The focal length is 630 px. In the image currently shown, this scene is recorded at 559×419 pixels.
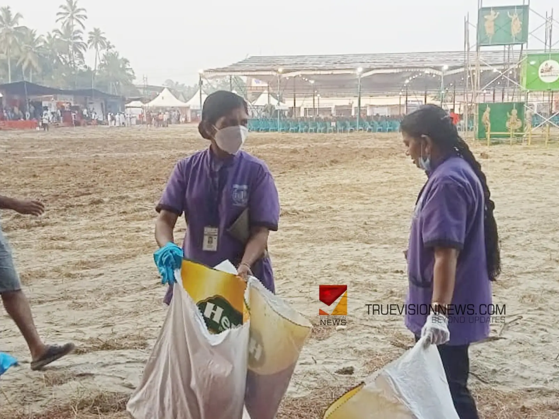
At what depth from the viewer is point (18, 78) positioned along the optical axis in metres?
69.0

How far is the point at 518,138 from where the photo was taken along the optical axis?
832 inches

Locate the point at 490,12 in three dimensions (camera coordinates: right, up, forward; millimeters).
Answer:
(7631, 7125, 22607)

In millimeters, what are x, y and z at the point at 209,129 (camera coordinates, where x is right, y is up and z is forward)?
(-307, 352, 2781)

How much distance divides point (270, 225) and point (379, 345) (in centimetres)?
182

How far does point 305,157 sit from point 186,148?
4.72m

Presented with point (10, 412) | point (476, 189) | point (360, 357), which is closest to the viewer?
point (476, 189)

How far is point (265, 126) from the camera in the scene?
3541cm

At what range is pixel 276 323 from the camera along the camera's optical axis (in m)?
2.35

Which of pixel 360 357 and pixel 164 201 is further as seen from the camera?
pixel 360 357

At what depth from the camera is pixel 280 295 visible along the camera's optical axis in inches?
216

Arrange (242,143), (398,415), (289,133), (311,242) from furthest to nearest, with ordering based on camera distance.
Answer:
1. (289,133)
2. (311,242)
3. (242,143)
4. (398,415)

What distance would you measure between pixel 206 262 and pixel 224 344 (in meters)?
0.63

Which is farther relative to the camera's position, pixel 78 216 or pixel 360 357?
pixel 78 216

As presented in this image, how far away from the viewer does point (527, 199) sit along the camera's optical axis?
9901mm

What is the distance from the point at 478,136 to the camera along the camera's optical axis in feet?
71.4

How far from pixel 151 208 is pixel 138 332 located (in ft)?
17.2

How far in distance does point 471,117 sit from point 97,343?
90.8 ft

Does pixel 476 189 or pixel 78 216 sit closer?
pixel 476 189

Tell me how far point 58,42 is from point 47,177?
2900 inches

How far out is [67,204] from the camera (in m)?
10.1

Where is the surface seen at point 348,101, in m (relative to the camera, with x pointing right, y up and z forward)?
(5.15, 8.13, 47.22)

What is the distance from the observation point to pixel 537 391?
136 inches
